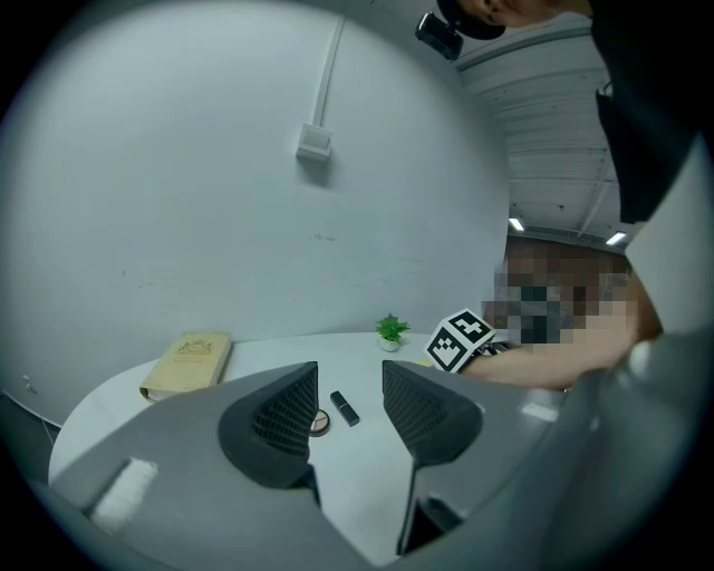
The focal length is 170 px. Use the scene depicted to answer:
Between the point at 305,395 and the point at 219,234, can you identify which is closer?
the point at 305,395

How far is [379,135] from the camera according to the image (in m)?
0.484

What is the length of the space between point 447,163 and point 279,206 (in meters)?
0.844

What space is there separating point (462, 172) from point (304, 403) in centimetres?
118.1

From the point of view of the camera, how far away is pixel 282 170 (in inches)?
15.18

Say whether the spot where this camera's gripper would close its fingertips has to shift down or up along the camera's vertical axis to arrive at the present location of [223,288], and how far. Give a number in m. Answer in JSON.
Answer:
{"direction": "up", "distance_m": 0.040}

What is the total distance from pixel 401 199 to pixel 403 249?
0.198m

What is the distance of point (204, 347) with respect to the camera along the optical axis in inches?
12.50

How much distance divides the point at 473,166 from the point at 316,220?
3.634ft

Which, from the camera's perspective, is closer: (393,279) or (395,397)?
(395,397)

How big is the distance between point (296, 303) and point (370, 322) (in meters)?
0.312

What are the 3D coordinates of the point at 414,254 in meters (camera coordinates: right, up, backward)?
(0.266, 0.123, -0.695)

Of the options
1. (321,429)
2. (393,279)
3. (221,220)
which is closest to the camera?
(321,429)

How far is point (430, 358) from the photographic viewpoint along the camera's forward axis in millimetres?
238

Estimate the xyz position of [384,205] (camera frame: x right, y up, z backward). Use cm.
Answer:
(11.3, 27.8, -56.4)

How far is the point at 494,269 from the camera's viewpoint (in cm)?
129.6

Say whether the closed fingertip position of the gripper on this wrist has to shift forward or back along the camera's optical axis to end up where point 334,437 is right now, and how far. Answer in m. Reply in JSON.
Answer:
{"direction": "forward", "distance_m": 0.115}

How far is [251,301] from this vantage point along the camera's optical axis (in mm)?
434

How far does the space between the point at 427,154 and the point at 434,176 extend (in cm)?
10.7

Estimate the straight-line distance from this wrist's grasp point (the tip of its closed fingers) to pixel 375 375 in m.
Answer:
0.333

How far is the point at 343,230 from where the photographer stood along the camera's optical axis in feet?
1.688

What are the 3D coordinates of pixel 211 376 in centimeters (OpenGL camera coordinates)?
(-27.6, -18.3, -24.6)

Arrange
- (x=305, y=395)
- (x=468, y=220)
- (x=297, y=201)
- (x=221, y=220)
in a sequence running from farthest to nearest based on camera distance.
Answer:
(x=468, y=220) > (x=297, y=201) > (x=221, y=220) > (x=305, y=395)

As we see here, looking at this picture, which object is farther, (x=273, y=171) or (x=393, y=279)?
(x=393, y=279)

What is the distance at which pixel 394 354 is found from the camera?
48.1cm

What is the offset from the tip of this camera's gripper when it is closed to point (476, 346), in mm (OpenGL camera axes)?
(154, -29, -73)

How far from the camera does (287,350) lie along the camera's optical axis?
44.4cm
